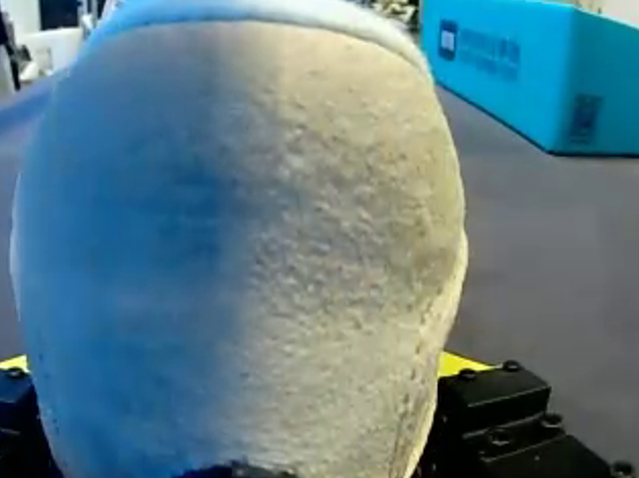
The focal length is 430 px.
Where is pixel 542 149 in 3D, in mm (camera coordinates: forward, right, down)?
(379, 224, -80)

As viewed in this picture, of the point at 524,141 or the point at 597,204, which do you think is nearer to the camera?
the point at 597,204

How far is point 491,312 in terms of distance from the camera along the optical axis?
18.4cm

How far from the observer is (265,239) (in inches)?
1.82

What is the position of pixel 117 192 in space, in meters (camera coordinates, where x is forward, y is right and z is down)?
(0.044, -0.022, -0.005)

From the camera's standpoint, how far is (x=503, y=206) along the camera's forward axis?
0.272 m

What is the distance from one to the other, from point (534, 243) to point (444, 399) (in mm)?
181

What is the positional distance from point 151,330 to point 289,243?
0.019m

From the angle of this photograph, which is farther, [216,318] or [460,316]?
[460,316]

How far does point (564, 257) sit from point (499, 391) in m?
0.176

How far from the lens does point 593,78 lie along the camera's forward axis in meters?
0.332

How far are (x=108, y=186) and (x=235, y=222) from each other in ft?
0.049

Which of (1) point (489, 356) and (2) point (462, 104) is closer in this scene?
(1) point (489, 356)

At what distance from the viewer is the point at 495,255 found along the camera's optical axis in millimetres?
222

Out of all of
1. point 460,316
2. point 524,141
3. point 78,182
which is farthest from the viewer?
point 524,141

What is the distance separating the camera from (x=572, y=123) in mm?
354

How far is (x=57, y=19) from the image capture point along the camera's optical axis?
347.7 cm

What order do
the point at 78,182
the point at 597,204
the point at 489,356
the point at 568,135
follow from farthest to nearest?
the point at 568,135 → the point at 597,204 → the point at 489,356 → the point at 78,182

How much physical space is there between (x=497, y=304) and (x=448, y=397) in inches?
4.61

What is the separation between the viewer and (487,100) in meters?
0.469

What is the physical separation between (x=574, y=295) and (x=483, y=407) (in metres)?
0.152

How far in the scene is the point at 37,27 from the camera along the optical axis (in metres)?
3.384

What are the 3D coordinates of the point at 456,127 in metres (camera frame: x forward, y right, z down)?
(0.420, 0.146, -0.111)
